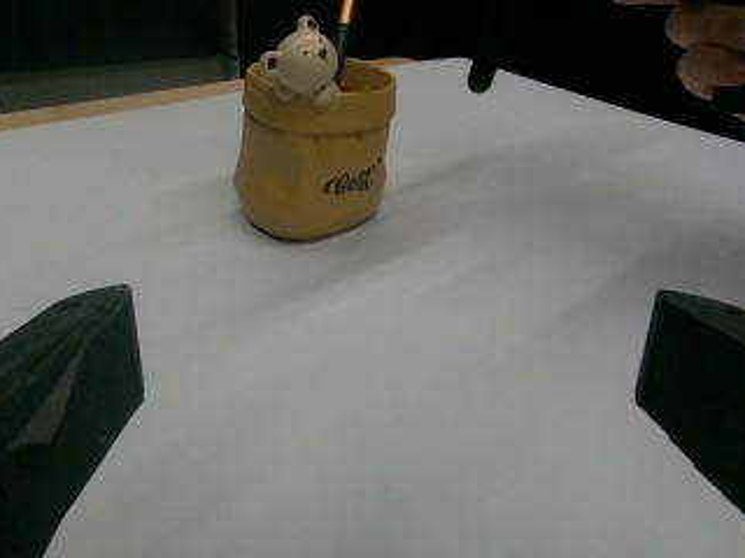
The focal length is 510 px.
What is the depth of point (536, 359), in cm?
21.6
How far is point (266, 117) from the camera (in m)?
0.240
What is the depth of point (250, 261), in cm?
25.6
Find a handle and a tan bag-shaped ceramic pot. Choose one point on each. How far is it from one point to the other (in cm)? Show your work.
Handle: pixel (743, 98), depth ≈ 22.9 cm
Tan bag-shaped ceramic pot: pixel (310, 156), depth ≈ 24.3 cm
Gap in the image plane ≈ 20.0 cm
Depth gap = 24.3 − 22.9 = 1.4 cm
Total distance = √(gap in the image plane² + depth gap²) = √(20.0² + 1.4²) = 20.0 cm
